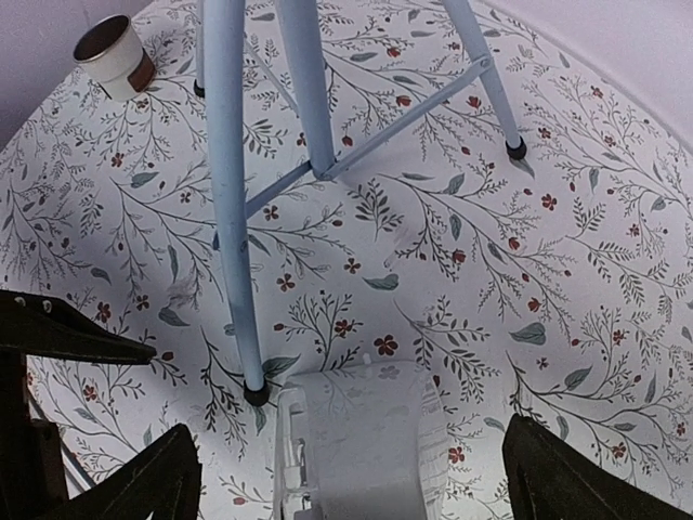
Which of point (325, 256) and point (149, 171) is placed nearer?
point (325, 256)

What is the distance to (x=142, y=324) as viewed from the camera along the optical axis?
0.284m

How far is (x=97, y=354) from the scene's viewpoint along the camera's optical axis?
0.370 feet

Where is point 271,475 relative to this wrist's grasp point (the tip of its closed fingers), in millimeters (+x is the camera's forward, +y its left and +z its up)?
(155, 61, -116)

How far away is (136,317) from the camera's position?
0.286 meters

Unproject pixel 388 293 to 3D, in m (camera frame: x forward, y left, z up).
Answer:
(0.288, -0.031, -0.028)

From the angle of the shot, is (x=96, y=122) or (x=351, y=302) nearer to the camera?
(x=351, y=302)

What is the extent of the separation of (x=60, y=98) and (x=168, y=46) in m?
0.179

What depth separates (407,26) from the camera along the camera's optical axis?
1.236ft

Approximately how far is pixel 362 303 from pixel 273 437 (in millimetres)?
126

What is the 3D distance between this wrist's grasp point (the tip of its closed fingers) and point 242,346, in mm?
129

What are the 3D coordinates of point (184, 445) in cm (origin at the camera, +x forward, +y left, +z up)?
(8.6, 4.5, -5.2)

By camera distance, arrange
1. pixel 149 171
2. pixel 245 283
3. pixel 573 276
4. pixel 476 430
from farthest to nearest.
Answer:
pixel 149 171, pixel 573 276, pixel 476 430, pixel 245 283

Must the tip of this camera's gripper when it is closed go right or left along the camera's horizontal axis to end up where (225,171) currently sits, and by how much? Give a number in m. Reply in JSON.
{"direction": "left", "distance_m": 0.046}

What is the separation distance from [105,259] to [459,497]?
14.80 inches

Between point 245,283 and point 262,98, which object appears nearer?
point 245,283

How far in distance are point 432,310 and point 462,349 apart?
39mm

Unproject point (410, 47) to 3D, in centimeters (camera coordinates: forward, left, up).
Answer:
(36.5, -7.0, 23.6)

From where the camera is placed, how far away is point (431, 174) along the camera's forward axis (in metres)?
0.317

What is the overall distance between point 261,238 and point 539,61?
38.1 cm

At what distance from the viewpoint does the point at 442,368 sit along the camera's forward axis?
0.885ft

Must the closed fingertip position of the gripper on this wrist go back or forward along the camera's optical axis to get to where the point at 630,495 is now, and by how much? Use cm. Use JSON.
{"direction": "back", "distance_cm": 4.6}

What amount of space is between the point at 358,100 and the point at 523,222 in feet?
0.641

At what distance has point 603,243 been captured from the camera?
0.968 ft

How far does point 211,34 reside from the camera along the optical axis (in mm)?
93

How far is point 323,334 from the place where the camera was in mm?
280

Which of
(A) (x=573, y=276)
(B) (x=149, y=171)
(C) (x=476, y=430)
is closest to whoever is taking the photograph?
(C) (x=476, y=430)
